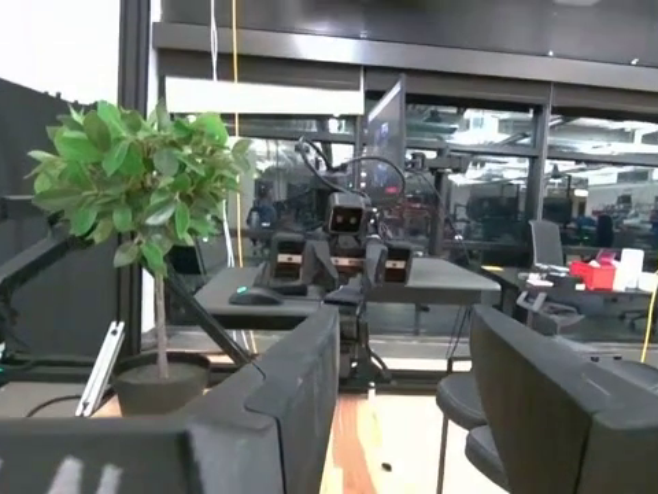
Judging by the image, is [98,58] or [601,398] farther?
[98,58]

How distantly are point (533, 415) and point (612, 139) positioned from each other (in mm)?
4392

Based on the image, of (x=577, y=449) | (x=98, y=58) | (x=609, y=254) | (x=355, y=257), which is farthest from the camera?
(x=98, y=58)

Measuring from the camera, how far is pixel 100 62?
132.70 inches

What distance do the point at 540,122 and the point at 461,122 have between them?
2.217 ft

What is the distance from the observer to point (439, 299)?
3.693 ft

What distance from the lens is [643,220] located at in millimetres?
3639

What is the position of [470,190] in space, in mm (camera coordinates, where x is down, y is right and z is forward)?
(-497, 1244, 3780)

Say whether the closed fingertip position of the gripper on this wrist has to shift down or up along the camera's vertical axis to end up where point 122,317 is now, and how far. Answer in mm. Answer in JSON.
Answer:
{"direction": "down", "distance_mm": 101}

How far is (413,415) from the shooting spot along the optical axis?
2.309 ft

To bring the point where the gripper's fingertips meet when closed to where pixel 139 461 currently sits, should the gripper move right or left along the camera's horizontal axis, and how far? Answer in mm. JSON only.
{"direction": "left", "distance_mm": 36}

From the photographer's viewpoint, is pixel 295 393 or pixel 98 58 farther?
pixel 98 58

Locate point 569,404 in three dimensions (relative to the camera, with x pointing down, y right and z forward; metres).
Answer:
(0.023, 0.035, 0.061)

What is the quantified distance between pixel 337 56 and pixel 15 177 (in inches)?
89.85

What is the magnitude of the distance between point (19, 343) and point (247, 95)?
3086 mm

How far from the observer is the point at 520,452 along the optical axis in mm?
77

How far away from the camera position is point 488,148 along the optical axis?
3709 millimetres

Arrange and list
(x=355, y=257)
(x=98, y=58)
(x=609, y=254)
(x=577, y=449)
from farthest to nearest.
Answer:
(x=98, y=58) → (x=609, y=254) → (x=355, y=257) → (x=577, y=449)

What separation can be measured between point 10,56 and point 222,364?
286.8cm

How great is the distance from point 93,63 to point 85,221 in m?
3.389

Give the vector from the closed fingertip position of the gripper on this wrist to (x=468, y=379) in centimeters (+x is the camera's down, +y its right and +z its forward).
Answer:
(10.6, 11.1, 30.0)

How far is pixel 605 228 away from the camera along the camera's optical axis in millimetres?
3691

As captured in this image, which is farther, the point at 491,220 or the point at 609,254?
the point at 491,220

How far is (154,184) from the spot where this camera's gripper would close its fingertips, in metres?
0.458

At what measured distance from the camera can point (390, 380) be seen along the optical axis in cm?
80.1

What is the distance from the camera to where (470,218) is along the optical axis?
3800mm

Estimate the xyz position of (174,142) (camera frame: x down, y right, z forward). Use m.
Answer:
(-0.115, -0.167, 0.501)
